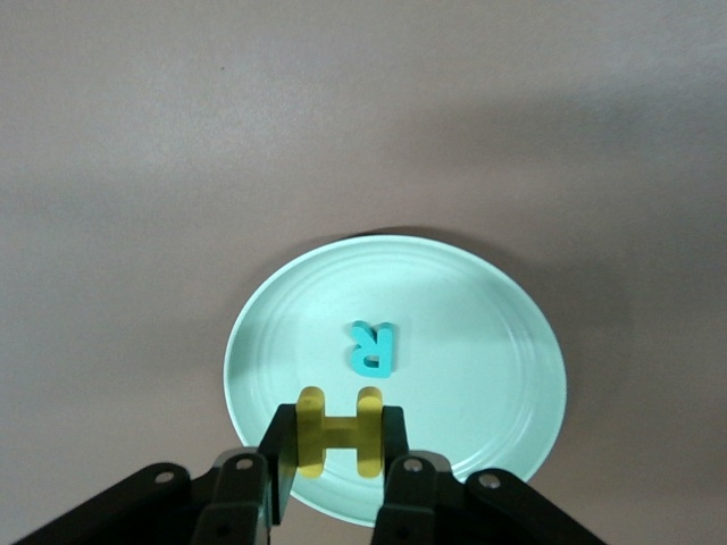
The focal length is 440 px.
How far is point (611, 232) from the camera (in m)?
0.24
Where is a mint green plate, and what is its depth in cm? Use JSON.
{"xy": [475, 380], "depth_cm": 27.2}
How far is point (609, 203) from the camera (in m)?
0.24
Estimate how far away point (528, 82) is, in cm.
22.1
